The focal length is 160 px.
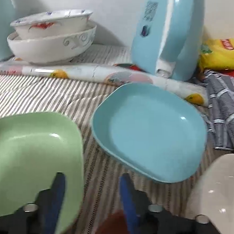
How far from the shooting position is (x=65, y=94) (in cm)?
25.9

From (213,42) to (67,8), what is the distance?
0.381m

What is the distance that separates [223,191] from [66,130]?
7.87 inches

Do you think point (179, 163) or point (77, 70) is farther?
point (77, 70)

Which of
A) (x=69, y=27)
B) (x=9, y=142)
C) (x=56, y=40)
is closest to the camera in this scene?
(x=9, y=142)

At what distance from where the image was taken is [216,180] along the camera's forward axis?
14.1 centimetres

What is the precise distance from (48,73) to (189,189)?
0.294m

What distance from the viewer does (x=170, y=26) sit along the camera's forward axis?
19.1 centimetres

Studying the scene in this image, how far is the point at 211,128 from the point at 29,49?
0.337 meters

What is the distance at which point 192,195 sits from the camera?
0.130 m

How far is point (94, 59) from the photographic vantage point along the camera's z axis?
0.349 metres

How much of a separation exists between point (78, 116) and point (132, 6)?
0.319 metres

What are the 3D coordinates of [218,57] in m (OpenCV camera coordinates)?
(0.232, -0.138, 0.294)

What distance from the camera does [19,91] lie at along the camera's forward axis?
0.838ft

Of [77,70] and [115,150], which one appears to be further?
[77,70]

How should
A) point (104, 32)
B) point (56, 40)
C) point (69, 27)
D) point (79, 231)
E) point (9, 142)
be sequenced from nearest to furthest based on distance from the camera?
point (79, 231)
point (9, 142)
point (56, 40)
point (69, 27)
point (104, 32)

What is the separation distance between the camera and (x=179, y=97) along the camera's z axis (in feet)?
0.780

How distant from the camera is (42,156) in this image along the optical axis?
169 mm

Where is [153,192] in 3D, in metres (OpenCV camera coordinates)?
(0.044, 0.084, 0.167)

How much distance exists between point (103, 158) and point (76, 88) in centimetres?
13.9

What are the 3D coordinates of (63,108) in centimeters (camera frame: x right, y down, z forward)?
(-8.1, -1.4, 23.9)

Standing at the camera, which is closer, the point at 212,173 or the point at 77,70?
the point at 212,173

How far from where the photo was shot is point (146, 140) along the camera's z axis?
21.0cm
